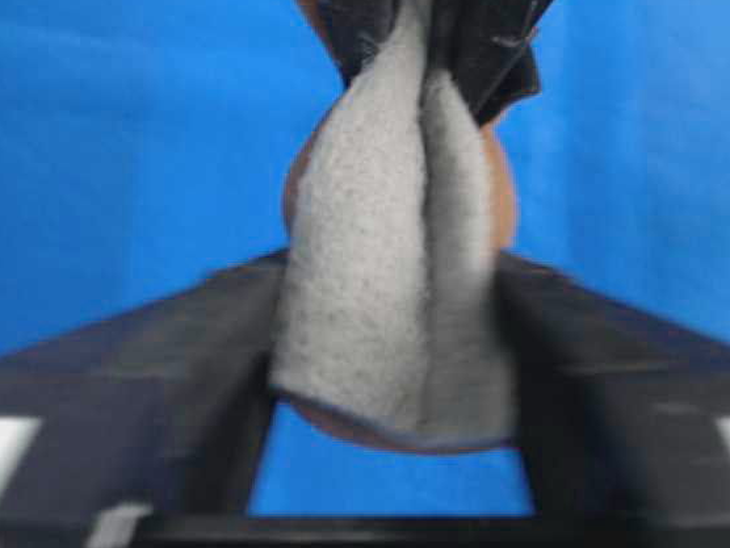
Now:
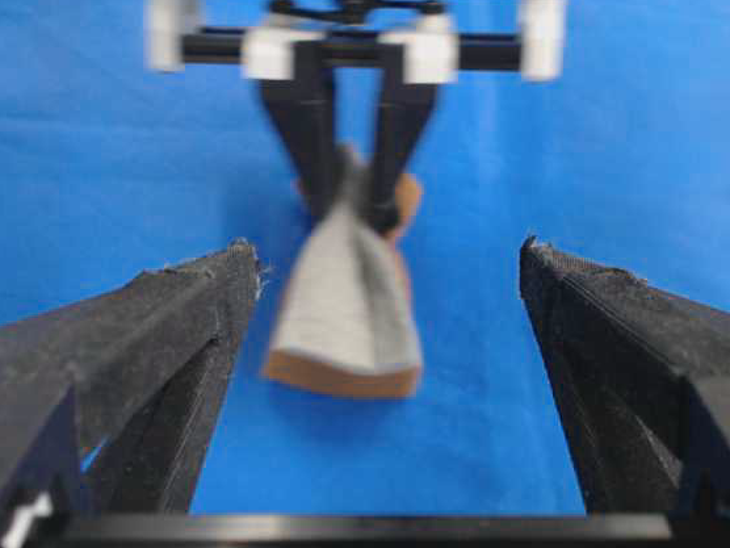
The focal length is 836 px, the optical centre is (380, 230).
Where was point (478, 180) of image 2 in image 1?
[555, 159]
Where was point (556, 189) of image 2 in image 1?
[654, 182]
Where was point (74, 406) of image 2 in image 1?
on the gripper
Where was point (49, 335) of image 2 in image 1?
on the gripper
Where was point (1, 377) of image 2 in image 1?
on the gripper
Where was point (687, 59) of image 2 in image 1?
out of view
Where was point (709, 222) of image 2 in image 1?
out of view
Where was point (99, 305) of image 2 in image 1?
on the gripper
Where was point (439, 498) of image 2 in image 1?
out of view
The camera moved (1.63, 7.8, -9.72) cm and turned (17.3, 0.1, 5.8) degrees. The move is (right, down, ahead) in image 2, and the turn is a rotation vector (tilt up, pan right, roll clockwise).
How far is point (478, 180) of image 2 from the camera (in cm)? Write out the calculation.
In image 1: (555, 159)
Lens distortion: small
With the camera's turn undone = (555, 159) rotated by (-17.3, -0.1, -5.8) degrees = (561, 396)
Disparity in y = 396 - 180 = 216 px
Pixels from centre = 396 - 230 = 166 px
Depth = (focal length * move down - pixels from centre * move ahead) / disparity = (836 * 7.8 - 166 * (-9.72)) / 216 = (6520.8 - (-1613.52)) / 216 = 8134.32 / 216 = 37.7 cm
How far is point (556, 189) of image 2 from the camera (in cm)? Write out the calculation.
In image 1: (654, 182)
Lens distortion: small
With the camera's turn undone = (654, 182) rotated by (-17.3, -0.1, -5.8) degrees = (666, 410)
Disparity in y = 410 - 189 = 221 px
Pixels from centre = 410 - 230 = 180 px
Depth = (focal length * move down - pixels from centre * move ahead) / disparity = (836 * 7.8 - 180 * (-9.72)) / 221 = (6520.8 - (-1749.6)) / 221 = 8270.4 / 221 = 37.4 cm
